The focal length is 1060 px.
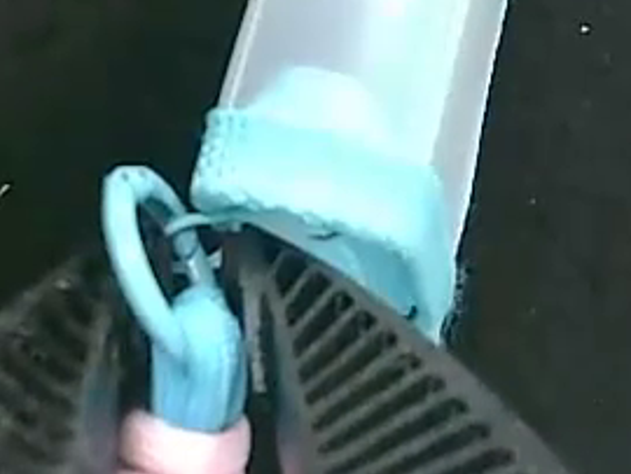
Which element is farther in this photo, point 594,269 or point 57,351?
point 594,269

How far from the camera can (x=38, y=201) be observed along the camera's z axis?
0.214m

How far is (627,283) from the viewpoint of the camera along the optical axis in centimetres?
26.0

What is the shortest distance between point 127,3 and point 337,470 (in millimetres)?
157

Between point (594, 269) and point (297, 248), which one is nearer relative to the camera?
point (297, 248)

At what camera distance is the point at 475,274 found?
0.809 ft

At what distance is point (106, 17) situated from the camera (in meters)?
0.225

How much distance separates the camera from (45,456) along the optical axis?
0.092 m

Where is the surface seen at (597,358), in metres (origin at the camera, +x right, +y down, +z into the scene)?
(0.066, 0.028, 0.255)

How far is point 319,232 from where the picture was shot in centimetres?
12.6

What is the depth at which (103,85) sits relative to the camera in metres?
0.222

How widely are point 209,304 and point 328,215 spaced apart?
0.017 m

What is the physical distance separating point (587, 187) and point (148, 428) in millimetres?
168

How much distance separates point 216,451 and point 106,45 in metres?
0.127

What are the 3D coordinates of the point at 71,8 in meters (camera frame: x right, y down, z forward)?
(-0.053, -0.049, 0.223)

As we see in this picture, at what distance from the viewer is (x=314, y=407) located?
0.100 meters

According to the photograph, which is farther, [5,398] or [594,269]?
[594,269]

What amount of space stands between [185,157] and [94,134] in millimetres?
20

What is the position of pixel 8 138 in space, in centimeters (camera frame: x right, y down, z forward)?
(-6.3, -2.0, 21.6)

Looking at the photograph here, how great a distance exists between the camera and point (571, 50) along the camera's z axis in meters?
0.262

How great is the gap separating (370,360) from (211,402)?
0.021 m
